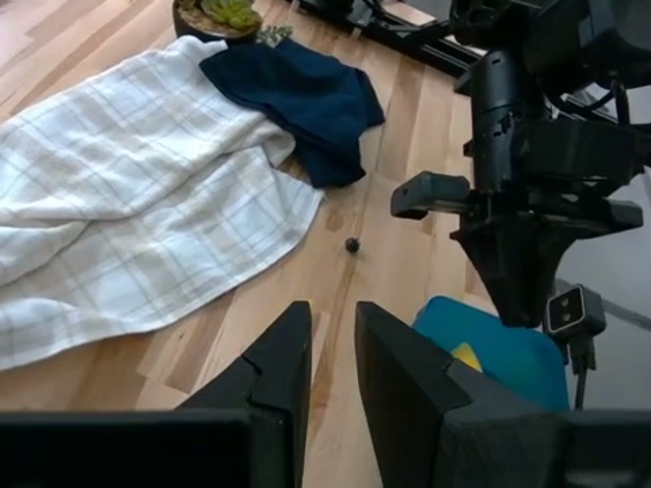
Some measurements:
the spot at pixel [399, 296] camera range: 45 cm
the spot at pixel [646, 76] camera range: 28 cm
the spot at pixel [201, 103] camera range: 48 cm
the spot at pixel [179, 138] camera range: 45 cm
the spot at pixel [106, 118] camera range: 41 cm
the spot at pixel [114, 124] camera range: 42 cm
